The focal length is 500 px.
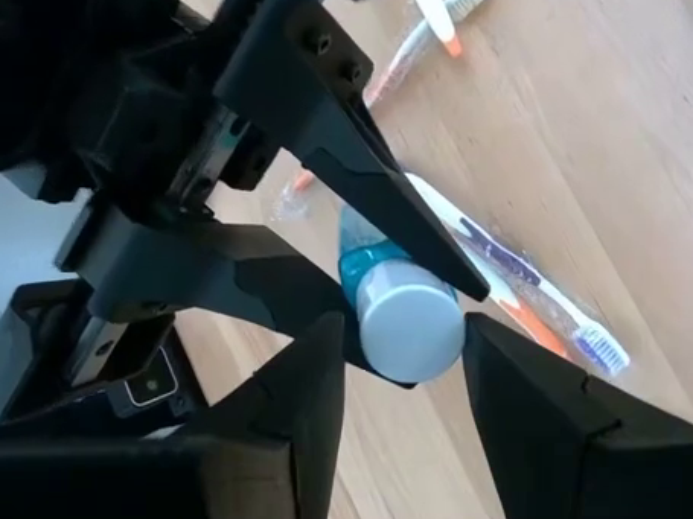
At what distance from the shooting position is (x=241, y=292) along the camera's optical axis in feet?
0.40

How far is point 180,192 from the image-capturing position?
13.4 cm

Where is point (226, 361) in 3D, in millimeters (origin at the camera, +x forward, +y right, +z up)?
(407, -98, -83)

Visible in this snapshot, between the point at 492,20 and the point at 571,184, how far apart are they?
0.11 m

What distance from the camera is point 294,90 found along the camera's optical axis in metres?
0.11

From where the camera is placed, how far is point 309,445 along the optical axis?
0.07 m

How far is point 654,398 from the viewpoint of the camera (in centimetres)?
27.2

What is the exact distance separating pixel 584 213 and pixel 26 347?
271 millimetres

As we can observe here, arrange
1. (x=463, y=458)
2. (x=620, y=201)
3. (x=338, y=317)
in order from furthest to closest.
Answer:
(x=463, y=458) → (x=620, y=201) → (x=338, y=317)

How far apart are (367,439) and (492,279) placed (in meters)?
0.15

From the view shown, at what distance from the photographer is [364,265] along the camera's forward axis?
12.3 cm

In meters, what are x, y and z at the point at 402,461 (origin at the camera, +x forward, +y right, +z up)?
(0.344, 0.039, -0.141)

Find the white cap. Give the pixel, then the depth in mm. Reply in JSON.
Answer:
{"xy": [408, 334], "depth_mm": 107}

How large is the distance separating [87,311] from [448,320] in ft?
0.31

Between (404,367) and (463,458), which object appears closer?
(404,367)

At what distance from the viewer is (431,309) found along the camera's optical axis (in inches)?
4.16

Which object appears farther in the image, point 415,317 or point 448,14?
point 448,14

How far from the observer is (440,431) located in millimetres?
330
